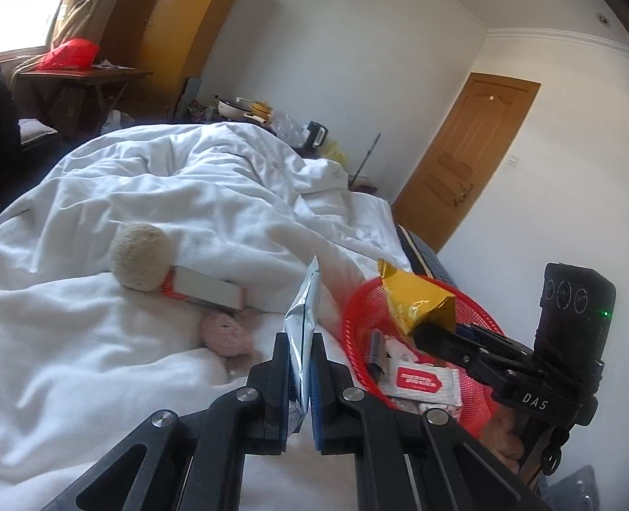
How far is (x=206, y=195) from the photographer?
359 millimetres

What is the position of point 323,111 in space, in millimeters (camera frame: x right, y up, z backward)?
(100, 1312, -2232)

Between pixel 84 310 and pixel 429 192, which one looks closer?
pixel 84 310

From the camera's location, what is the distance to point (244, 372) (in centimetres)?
24.9

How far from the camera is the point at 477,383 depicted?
414 mm

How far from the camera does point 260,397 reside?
76 millimetres

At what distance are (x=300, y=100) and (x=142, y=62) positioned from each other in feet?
4.621

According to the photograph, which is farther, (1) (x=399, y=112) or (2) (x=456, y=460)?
(1) (x=399, y=112)

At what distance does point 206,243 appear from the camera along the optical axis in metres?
0.305

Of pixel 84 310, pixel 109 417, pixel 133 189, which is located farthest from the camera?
pixel 133 189

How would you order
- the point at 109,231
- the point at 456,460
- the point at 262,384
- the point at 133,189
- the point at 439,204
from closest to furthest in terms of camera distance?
the point at 456,460 → the point at 262,384 → the point at 109,231 → the point at 133,189 → the point at 439,204

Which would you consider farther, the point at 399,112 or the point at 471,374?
the point at 399,112

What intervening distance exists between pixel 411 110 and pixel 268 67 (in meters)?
1.384

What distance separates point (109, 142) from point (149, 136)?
0.408ft

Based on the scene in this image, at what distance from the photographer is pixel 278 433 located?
0.213ft

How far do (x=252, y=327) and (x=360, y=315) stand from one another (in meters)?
0.195

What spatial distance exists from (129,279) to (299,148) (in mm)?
1960

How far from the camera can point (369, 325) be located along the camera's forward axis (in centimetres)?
47.3

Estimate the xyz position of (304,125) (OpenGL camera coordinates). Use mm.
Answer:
(-71, 1184, -2279)

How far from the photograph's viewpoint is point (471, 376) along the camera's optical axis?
0.137 metres

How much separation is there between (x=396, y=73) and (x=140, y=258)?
2.681m

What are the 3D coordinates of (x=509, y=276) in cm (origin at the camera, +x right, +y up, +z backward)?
(120.6, -11.2, -136.0)

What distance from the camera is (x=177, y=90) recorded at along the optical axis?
160.1 centimetres
